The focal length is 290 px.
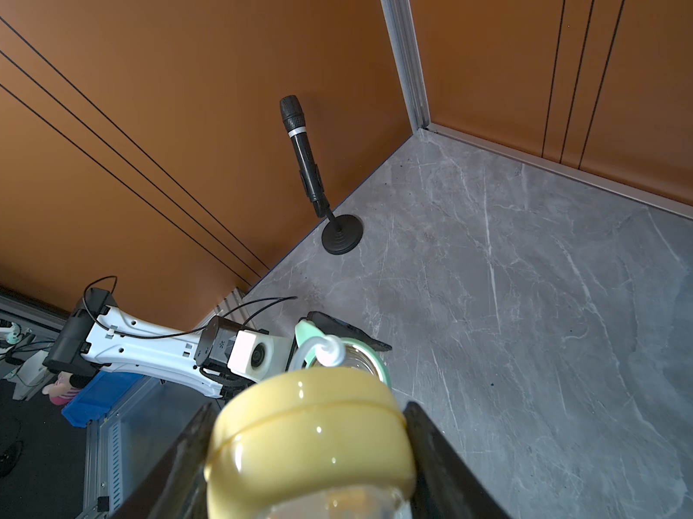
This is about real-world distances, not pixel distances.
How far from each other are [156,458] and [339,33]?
101.6cm

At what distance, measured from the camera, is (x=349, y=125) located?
2.541 feet

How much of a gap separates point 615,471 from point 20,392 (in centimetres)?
162.7

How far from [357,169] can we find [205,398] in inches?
27.72

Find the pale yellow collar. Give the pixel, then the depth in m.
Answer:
(309, 435), 0.067 m

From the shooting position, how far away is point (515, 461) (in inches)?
17.81

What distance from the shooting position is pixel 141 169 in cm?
54.3

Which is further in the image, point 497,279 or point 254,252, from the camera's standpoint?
point 254,252

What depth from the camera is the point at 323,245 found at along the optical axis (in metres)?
0.78

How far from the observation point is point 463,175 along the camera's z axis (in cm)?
73.9

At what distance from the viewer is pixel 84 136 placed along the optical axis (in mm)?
464

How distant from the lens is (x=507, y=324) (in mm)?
543

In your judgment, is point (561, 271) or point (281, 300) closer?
point (561, 271)

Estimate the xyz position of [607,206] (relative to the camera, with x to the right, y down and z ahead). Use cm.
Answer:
(46.3, -9.1, 58.4)

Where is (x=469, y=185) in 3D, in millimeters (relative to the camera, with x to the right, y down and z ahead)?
(279, -163, 716)

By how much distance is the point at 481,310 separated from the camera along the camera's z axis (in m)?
0.57

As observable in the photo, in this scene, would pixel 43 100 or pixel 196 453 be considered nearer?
pixel 196 453

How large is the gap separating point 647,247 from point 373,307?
45.4 centimetres
